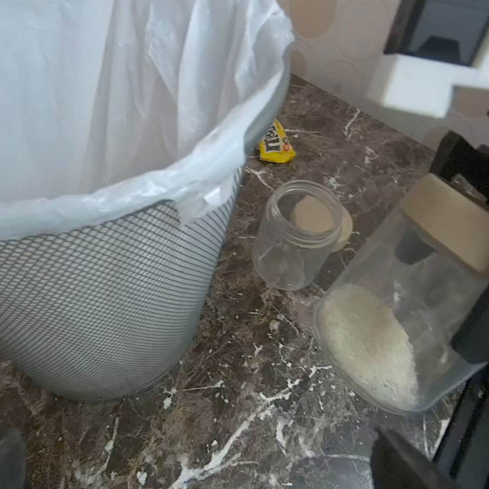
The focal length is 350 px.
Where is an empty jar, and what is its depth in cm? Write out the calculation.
Location: (294, 240)
Endpoints: (265, 209), (325, 260)
Size in the image = sqrt((325 - 265)^2 + (260 - 209)^2) = 79 px
Actual size ≈ 8.2 cm
Distance from the camera = focal length * actual size / size in the image = 350 * 8.2 / 79 = 36.3 cm
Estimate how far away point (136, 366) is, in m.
0.289
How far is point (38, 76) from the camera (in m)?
0.302
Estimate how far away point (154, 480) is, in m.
0.314
